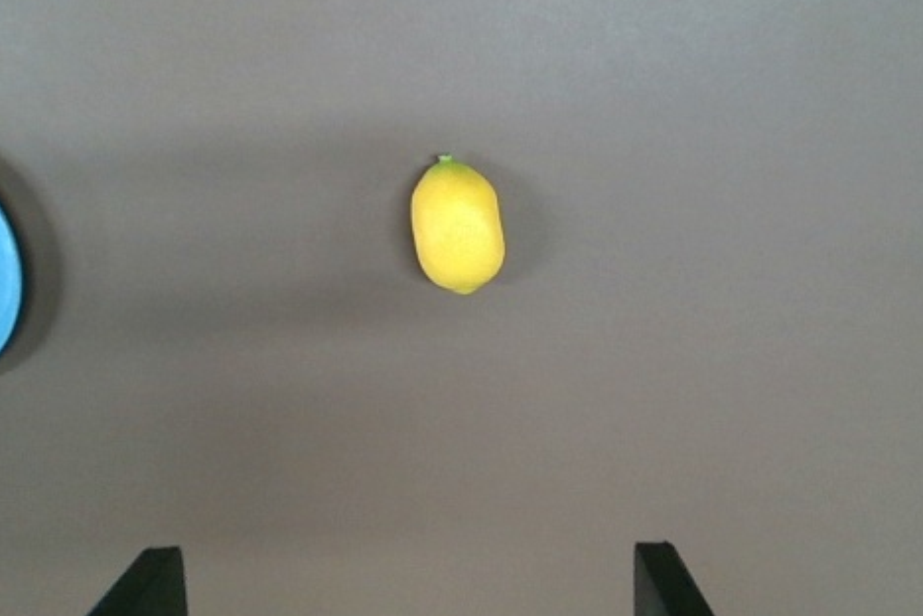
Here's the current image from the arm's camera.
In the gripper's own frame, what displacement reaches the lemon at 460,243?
Right: 1.3 centimetres / up: 4.3 centimetres / forward: 32.8 centimetres
